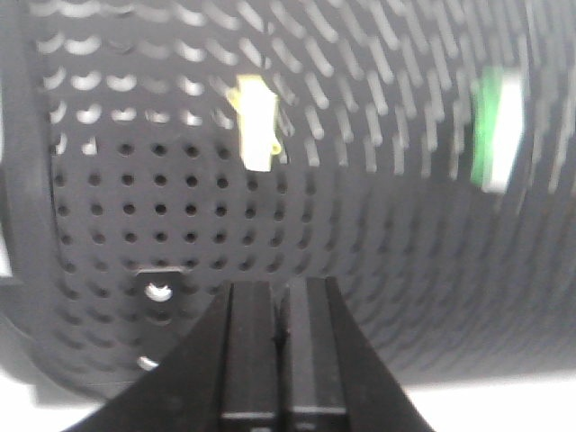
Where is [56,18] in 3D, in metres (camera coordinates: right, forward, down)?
(-0.099, 0.200, -0.079)

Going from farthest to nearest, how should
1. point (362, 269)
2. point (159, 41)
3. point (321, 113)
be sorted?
point (362, 269) → point (321, 113) → point (159, 41)

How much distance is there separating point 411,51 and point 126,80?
0.145m

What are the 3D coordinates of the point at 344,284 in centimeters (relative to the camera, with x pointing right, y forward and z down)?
(3.9, 26.6, 5.3)

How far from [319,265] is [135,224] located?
0.346ft

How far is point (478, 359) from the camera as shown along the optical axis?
29.8cm

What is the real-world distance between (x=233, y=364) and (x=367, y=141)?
18.4 centimetres

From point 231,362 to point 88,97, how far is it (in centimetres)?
17.3

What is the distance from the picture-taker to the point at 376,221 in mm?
259

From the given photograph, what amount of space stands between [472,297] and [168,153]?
207mm

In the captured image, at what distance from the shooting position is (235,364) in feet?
0.263

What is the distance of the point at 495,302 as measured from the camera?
0.943ft

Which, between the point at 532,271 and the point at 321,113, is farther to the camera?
the point at 532,271

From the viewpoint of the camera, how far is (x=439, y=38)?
23.4 centimetres

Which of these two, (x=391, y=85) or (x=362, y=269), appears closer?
(x=391, y=85)

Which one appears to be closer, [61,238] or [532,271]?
[61,238]

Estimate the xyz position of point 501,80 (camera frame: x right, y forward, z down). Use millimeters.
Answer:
(123, 246, -64)

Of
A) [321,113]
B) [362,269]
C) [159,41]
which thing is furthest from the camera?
[362,269]

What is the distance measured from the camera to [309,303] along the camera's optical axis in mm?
96

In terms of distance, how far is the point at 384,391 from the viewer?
71 mm

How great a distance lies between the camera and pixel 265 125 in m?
0.221

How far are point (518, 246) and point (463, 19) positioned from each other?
0.141 m

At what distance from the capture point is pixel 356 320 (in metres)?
0.273
